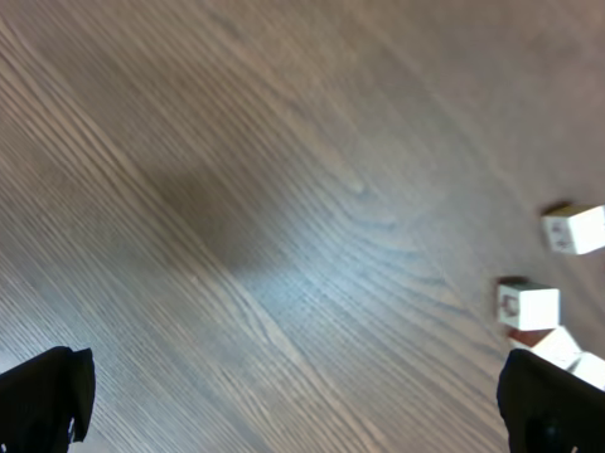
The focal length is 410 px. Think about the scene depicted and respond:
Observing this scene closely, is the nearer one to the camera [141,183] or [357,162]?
[141,183]

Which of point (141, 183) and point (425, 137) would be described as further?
point (425, 137)

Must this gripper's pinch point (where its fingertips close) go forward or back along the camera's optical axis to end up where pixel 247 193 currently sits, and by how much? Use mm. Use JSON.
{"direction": "forward", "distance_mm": 218}

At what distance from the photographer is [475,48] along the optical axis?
0.34m

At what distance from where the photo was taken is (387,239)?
0.33m

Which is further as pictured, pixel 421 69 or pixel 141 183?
pixel 421 69

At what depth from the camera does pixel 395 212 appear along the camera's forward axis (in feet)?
1.09

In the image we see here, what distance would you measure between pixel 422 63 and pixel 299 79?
0.10m

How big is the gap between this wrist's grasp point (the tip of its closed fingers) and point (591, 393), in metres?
0.06

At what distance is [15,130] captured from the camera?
0.28m

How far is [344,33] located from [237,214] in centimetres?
16.3

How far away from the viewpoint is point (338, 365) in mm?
332

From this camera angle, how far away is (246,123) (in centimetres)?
31.0

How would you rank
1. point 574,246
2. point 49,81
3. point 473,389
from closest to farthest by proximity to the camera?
point 49,81, point 574,246, point 473,389

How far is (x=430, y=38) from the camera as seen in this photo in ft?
1.08

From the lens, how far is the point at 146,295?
303mm

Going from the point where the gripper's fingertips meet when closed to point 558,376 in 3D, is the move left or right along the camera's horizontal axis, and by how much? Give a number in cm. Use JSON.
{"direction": "right", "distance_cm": 5.5}

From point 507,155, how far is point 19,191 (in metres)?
0.38

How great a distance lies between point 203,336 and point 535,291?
0.26 m

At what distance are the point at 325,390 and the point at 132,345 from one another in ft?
0.51

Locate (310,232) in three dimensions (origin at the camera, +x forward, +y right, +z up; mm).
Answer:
(322, 6, -5)

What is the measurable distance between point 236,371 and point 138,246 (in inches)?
4.88

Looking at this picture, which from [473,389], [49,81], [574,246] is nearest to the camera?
[49,81]

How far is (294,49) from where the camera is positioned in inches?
12.32

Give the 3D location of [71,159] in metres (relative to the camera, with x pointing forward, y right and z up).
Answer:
(0.289, -0.169, 0.049)

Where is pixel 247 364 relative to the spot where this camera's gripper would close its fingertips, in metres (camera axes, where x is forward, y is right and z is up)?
(0.225, -0.038, -0.075)

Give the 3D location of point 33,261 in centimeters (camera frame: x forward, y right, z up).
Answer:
(28.8, -19.8, -2.6)
